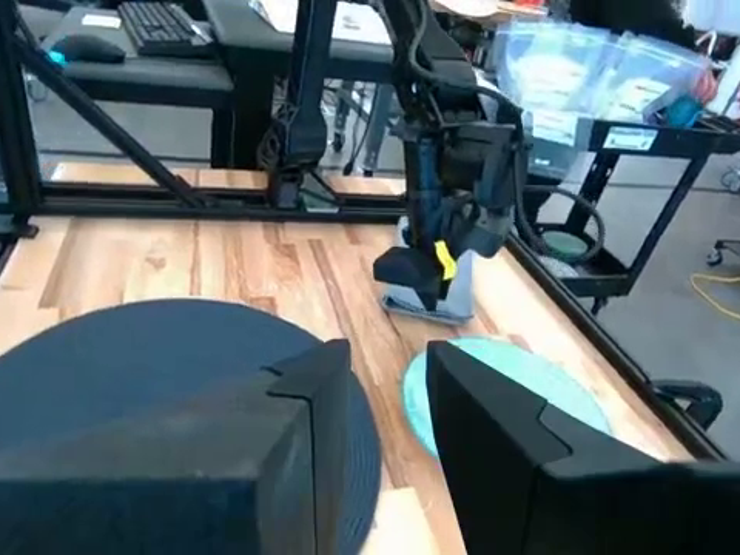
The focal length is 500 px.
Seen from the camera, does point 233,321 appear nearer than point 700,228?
Yes

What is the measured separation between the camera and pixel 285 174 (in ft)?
2.485

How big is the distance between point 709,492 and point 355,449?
445 mm

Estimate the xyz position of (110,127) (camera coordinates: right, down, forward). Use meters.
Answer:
(-0.345, -0.200, 0.645)

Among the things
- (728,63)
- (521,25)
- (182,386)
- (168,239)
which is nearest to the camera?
(182,386)

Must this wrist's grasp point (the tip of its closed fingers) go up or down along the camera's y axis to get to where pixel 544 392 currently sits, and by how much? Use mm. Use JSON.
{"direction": "down", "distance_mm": 111}

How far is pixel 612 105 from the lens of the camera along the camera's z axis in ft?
4.948

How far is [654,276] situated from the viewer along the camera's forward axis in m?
2.672

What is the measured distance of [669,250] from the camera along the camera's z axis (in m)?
2.977

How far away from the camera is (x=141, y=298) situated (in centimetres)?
57.8

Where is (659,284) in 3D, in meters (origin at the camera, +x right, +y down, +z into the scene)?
(1.471, 0.035, 2.616)

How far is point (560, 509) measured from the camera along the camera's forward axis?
5.6cm

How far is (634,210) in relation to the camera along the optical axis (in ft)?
10.092

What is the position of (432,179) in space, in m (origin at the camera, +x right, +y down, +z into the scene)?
(0.064, -0.102, 0.524)

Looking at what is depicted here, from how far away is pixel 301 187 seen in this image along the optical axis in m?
0.804

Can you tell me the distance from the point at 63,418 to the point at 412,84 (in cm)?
44.9

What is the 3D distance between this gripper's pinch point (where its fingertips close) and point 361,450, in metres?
0.375

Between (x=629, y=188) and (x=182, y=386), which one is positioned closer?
(x=182, y=386)

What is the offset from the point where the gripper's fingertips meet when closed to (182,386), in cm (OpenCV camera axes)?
(-18.8, 8.7, 36.8)

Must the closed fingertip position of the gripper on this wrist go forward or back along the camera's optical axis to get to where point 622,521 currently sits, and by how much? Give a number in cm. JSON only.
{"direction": "back", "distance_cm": 6.4}

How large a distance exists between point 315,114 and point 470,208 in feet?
0.970

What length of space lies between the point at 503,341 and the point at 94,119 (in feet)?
1.974

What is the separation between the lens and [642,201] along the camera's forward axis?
10.620 feet

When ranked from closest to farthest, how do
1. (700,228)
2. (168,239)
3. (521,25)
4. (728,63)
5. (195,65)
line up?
(168,239)
(195,65)
(521,25)
(700,228)
(728,63)

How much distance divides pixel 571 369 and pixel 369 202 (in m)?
0.428

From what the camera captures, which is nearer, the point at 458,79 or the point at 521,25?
the point at 458,79

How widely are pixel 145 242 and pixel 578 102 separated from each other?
4.316 feet
